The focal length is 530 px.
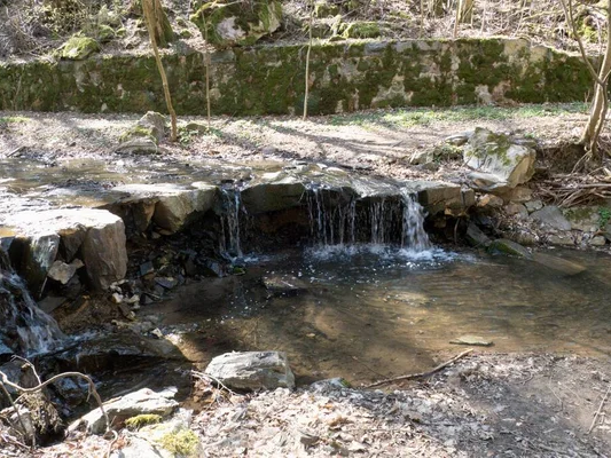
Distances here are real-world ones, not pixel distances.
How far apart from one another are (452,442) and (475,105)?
11224 mm

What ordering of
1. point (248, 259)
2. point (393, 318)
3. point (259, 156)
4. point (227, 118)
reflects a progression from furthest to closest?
1. point (227, 118)
2. point (259, 156)
3. point (248, 259)
4. point (393, 318)

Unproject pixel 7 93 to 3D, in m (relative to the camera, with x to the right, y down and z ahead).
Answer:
(-7.91, -3.61, 14.23)

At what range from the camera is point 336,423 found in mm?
3391

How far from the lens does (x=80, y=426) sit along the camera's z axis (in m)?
3.60

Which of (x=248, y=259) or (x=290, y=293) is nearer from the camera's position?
(x=290, y=293)

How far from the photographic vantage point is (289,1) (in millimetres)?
15501

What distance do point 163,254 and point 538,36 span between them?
11.9 m

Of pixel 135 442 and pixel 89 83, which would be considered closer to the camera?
pixel 135 442

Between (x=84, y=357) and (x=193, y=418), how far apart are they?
1.69 meters

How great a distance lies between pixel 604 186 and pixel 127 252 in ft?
24.0

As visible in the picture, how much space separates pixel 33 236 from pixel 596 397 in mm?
5084

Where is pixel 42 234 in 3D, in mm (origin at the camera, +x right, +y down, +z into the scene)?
(-2550, 50, 5202)

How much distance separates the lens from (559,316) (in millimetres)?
5632

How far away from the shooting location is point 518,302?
6038mm

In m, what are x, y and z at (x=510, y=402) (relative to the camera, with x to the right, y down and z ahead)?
(1.47, 1.25, 3.76)

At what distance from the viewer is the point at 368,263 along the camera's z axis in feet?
24.5

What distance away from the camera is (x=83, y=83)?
13.7 meters

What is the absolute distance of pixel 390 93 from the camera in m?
13.3

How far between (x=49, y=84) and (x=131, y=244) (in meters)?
9.45

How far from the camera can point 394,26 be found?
1428 cm

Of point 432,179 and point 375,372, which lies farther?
point 432,179

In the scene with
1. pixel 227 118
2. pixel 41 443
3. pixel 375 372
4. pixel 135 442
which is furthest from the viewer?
pixel 227 118
